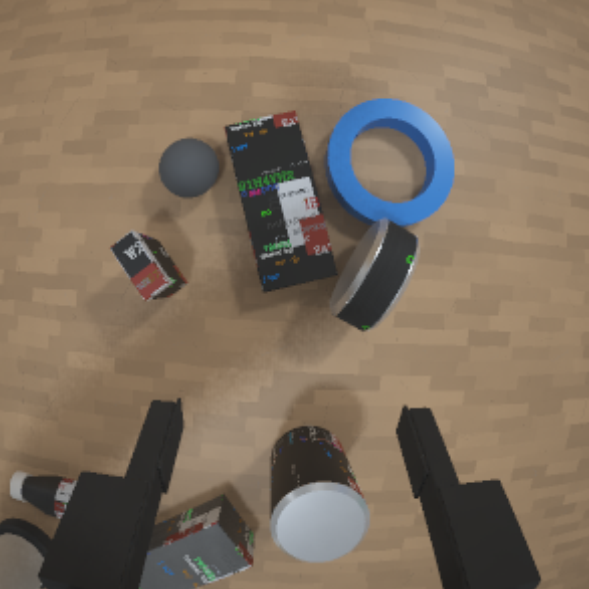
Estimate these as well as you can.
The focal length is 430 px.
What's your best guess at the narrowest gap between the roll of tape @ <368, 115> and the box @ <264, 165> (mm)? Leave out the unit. 16
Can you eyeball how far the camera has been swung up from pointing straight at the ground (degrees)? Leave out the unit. 3
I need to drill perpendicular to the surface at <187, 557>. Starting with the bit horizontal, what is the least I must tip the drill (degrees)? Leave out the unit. 90
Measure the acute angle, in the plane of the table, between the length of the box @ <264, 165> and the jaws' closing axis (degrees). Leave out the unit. 75
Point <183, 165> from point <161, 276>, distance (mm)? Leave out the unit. 90
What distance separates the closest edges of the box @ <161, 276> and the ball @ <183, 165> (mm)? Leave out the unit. 40
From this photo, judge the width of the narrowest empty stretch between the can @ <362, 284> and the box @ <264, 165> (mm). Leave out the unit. 6
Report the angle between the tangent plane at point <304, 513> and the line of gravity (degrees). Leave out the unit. 90
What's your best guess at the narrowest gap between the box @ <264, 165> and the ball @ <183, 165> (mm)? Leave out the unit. 11
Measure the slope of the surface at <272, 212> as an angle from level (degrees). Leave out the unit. 0
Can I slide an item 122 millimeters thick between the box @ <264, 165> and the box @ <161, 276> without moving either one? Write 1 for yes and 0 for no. 0
